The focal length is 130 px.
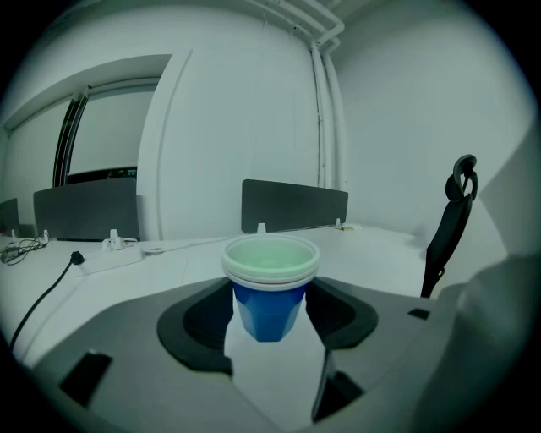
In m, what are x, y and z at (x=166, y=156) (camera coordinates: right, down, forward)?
(-0.467, -0.265, 0.457)

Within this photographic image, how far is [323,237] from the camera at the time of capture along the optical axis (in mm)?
599

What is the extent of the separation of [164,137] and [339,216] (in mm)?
1151

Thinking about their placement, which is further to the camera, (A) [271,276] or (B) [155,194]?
(B) [155,194]

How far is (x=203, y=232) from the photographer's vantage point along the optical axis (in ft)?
1.904

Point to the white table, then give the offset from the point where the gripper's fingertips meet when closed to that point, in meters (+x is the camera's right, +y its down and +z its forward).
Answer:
[160, 258], offset (-0.334, 0.076, 0.190)

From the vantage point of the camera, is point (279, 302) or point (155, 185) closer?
point (279, 302)

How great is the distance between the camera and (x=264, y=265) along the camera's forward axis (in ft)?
0.315

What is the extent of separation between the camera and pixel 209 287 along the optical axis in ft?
0.221

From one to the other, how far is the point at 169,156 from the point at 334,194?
0.967 m

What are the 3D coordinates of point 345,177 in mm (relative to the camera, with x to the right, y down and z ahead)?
(611, -307, 924)

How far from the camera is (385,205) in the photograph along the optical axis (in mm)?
796

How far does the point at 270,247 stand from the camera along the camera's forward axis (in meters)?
0.101

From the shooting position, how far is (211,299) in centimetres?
6.1

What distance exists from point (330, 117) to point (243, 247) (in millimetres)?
1202

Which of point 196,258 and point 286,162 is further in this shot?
point 286,162

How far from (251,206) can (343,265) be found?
1.379 feet

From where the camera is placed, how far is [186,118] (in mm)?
464
